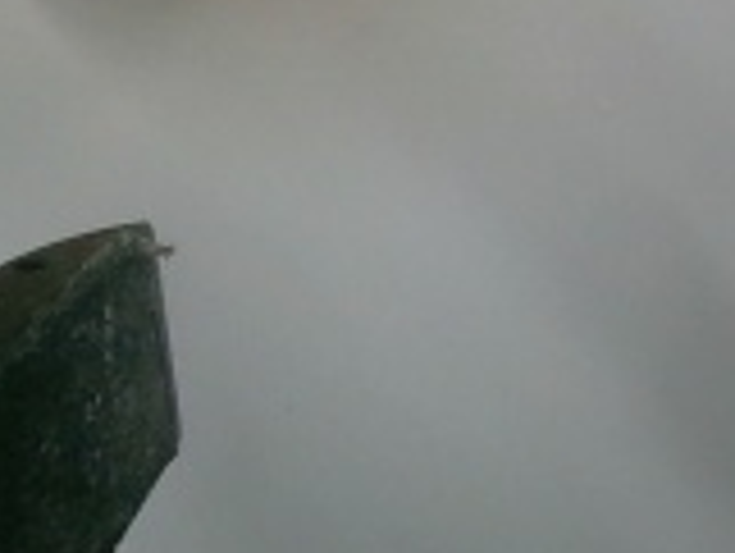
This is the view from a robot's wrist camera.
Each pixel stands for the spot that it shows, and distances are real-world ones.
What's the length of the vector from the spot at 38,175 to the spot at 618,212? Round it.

about 10 cm

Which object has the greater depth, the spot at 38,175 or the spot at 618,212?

the spot at 38,175

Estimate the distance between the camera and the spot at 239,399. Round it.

about 17 cm

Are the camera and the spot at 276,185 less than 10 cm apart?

no

